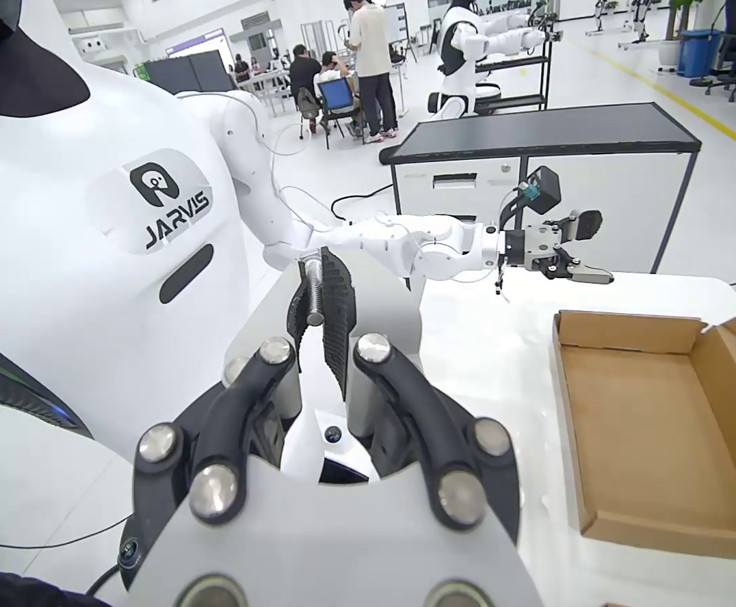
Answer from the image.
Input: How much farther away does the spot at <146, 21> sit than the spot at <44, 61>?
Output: 4092 mm
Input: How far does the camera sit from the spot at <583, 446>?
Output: 479 mm
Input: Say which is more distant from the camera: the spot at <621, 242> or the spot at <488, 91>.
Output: The spot at <488, 91>
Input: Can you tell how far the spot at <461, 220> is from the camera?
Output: 980 mm
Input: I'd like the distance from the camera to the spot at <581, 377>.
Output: 551 mm
